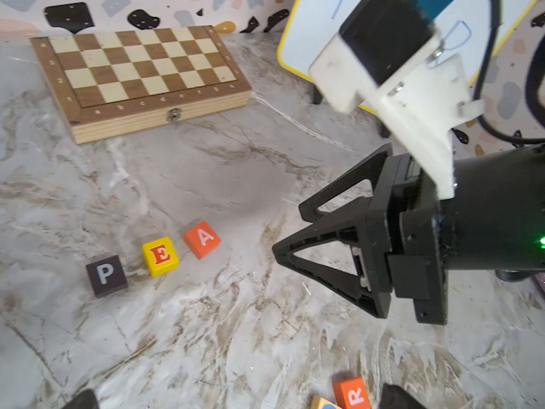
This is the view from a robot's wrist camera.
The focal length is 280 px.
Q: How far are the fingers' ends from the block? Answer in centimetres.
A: 22.3
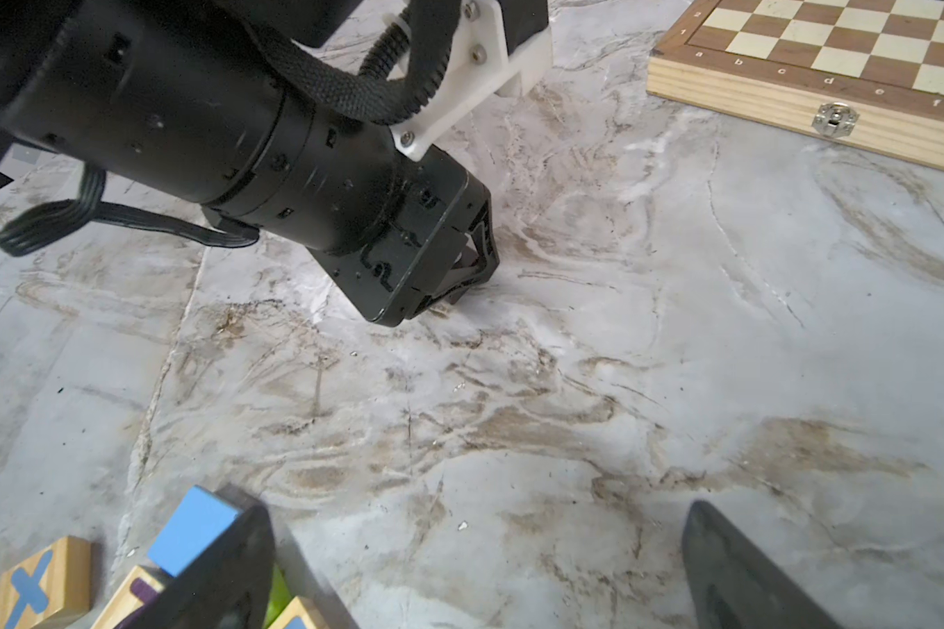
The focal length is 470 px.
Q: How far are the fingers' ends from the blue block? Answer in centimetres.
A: 17.1
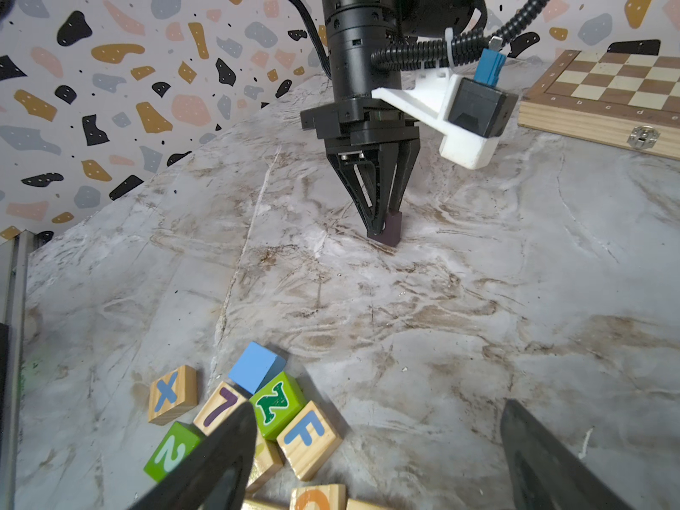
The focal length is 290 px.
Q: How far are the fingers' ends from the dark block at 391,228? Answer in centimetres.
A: 18.5
